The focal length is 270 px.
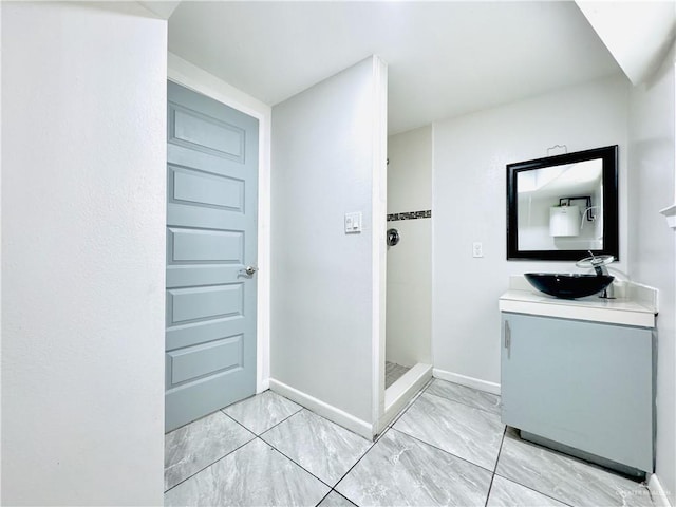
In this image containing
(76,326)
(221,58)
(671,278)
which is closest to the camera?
(76,326)

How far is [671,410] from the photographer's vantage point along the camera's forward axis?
1.07 meters

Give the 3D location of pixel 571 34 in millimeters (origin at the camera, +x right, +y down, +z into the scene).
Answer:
(1194, -1118, 1384)

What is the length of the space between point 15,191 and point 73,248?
17cm

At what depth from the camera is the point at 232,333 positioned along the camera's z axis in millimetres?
1897

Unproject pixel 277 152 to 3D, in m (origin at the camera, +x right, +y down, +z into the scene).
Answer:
(-0.46, -0.77, 2.08)

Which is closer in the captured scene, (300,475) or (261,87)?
(300,475)

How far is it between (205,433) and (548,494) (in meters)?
1.73

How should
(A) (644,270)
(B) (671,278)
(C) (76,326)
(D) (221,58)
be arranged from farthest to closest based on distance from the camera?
(D) (221,58), (A) (644,270), (B) (671,278), (C) (76,326)

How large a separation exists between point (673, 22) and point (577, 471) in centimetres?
193

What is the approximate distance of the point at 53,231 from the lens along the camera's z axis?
715mm

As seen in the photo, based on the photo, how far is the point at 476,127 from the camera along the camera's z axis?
2.17 m

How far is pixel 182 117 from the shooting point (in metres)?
1.65

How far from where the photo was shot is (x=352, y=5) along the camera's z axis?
1.26 metres

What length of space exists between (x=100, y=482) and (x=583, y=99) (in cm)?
301

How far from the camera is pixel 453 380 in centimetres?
225

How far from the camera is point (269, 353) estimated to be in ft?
7.01

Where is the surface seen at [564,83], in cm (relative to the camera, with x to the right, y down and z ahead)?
(150, -112, 179)

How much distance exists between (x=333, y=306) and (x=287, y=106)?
1.51m

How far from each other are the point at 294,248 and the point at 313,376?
2.93 feet

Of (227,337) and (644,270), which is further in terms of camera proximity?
(227,337)

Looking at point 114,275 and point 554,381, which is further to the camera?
point 554,381

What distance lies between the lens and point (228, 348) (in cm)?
188
